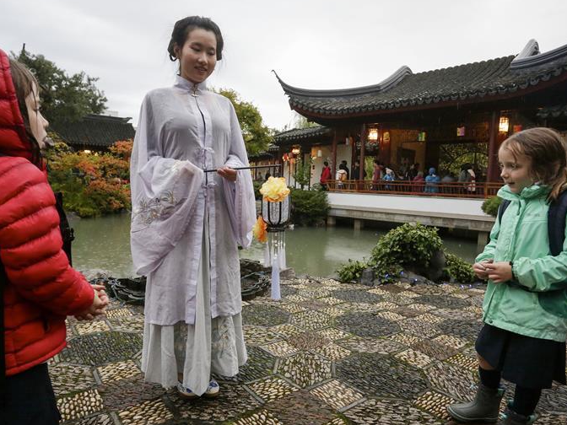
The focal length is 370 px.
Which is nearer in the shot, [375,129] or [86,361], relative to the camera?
[86,361]

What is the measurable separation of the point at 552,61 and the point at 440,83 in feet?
12.2

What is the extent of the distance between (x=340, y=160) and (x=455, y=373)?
598 inches

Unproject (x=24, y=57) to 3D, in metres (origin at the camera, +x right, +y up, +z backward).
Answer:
(-10.91, 6.50, -15.82)

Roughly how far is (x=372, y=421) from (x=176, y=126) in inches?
67.6

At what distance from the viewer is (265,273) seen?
16.9ft

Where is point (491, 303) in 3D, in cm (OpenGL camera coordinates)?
(89, -39, -157)

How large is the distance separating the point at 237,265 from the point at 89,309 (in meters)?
0.89

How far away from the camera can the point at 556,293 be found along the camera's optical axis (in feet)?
4.74

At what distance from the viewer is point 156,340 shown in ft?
5.95

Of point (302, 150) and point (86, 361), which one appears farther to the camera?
point (302, 150)

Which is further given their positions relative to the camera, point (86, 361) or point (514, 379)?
point (86, 361)

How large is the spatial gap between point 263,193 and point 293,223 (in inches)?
367

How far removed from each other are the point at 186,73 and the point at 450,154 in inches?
632

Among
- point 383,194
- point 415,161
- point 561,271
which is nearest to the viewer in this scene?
point 561,271

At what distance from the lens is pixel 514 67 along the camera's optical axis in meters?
12.5

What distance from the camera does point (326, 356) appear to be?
252 cm

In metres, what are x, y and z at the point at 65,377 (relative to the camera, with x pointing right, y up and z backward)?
(-1.25, -0.94, -2.08)

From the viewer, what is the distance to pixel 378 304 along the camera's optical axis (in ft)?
12.9

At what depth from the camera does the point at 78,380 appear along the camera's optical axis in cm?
205

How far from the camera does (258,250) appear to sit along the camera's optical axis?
8681 millimetres

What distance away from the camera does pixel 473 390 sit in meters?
2.09

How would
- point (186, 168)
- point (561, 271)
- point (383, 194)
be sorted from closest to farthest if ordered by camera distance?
point (561, 271)
point (186, 168)
point (383, 194)
